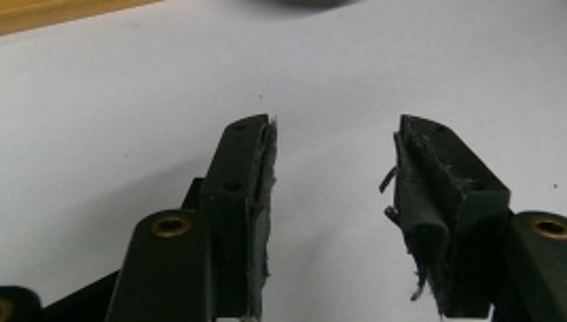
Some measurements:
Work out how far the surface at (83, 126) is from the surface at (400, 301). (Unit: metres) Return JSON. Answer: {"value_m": 0.110}
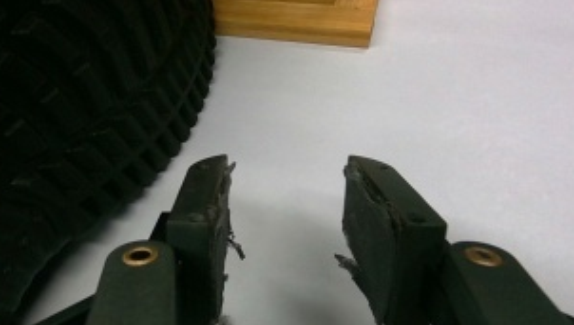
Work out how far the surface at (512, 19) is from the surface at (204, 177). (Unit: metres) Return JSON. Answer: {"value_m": 0.186}
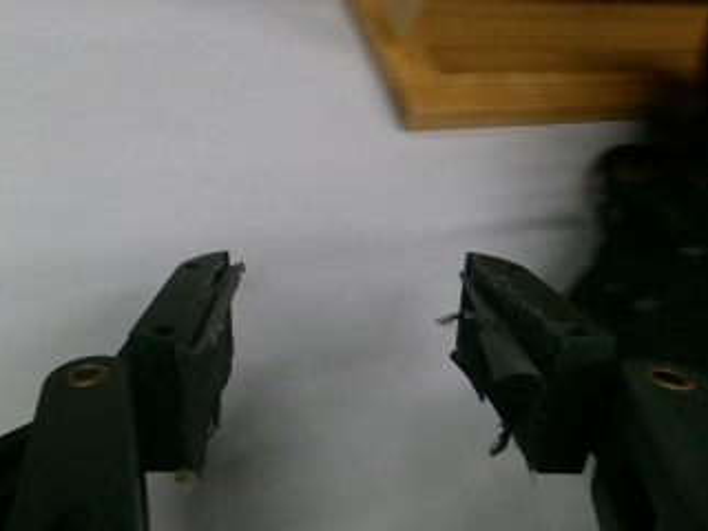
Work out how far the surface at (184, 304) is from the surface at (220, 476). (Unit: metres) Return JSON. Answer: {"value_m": 0.051}
